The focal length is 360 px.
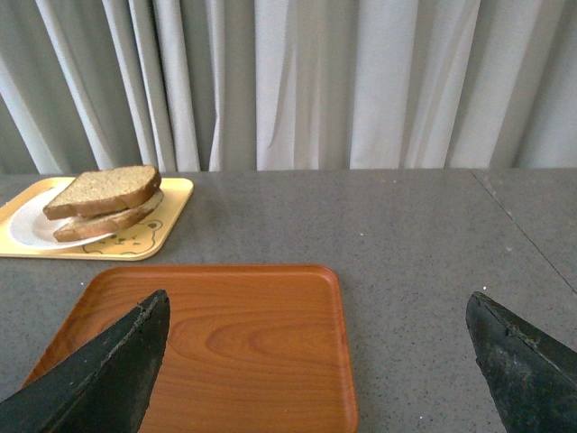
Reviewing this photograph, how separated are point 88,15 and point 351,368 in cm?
66.0

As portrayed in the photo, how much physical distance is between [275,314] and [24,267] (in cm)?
35.9

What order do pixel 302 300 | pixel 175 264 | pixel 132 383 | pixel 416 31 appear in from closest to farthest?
pixel 132 383 → pixel 302 300 → pixel 175 264 → pixel 416 31

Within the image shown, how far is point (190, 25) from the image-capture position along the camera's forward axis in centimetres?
57.4

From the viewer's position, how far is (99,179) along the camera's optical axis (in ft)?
1.759

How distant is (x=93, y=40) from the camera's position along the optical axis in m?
0.602

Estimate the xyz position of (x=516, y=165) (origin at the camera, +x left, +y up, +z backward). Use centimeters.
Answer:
(-46.2, 11.2, -72.4)

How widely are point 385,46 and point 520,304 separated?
1.362ft

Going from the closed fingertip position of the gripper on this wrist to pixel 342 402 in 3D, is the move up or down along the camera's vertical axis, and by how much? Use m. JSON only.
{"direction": "down", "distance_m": 0.139}

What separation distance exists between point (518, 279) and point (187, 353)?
404 millimetres

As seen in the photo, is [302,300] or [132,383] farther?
[302,300]

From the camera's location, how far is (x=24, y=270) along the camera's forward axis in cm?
48.1

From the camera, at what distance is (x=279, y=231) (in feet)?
1.766

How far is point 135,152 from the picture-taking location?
2.347 ft

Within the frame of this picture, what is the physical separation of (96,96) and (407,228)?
1.930 feet

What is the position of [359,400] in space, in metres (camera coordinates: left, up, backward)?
(-0.063, -0.162, -0.322)

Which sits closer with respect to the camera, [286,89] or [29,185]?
[286,89]

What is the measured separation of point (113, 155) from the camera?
0.710 metres

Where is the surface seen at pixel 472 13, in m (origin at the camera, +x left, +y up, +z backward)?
(-0.272, 0.305, -0.525)

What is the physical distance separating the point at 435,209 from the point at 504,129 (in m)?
0.234

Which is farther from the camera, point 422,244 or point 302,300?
point 422,244

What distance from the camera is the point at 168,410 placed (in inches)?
12.36

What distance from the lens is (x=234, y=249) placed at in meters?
0.506

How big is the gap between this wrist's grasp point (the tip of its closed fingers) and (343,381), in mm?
269

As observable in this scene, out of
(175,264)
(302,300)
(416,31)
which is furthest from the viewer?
(416,31)

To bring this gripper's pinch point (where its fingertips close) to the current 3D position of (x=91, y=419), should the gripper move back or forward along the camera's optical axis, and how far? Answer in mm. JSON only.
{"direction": "back", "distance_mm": 34}

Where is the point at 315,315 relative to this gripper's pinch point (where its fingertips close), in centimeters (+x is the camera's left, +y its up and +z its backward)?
(-2.1, -8.3, -30.0)
